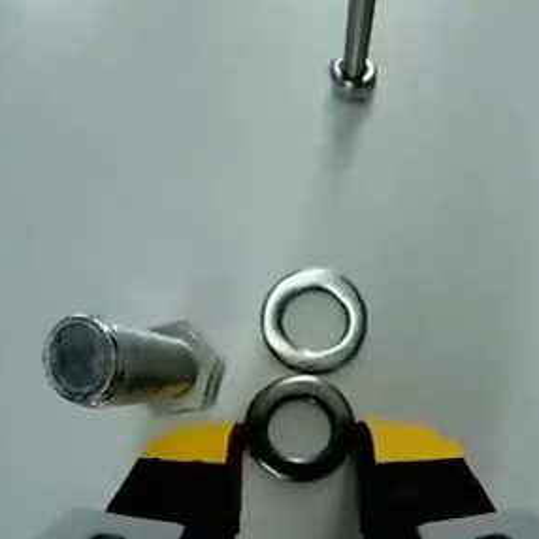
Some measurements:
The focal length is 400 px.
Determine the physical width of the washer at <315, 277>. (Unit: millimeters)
~37mm.
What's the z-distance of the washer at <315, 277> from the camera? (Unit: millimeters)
~141mm.
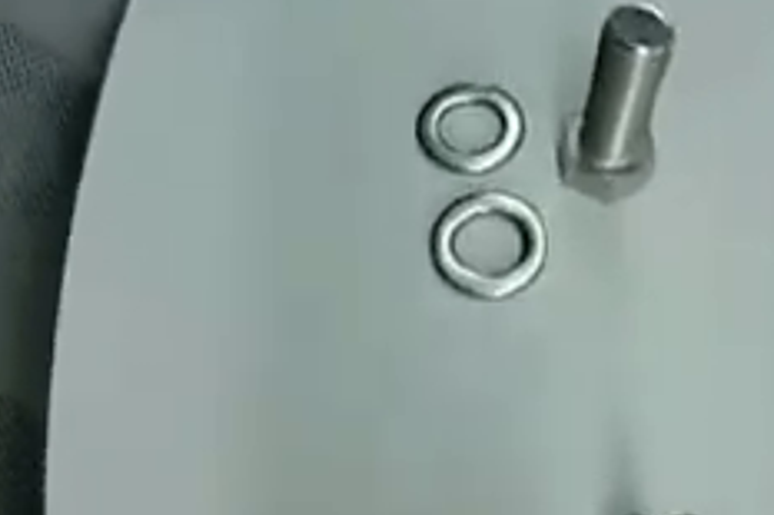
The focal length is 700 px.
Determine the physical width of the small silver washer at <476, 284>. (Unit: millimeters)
~35mm.
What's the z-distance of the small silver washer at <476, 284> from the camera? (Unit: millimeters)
~218mm.
